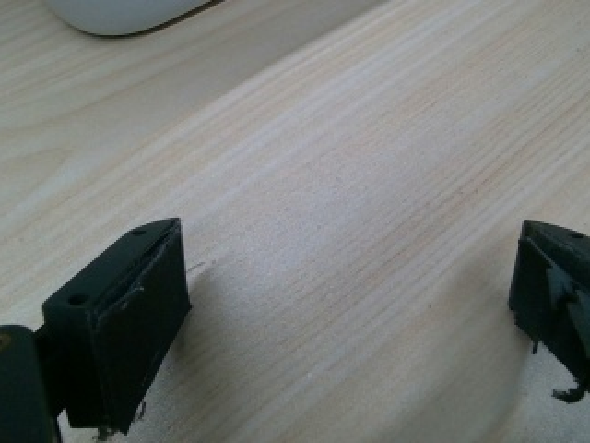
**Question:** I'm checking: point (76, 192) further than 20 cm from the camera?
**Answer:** No.

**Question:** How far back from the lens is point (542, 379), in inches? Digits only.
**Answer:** 3.6

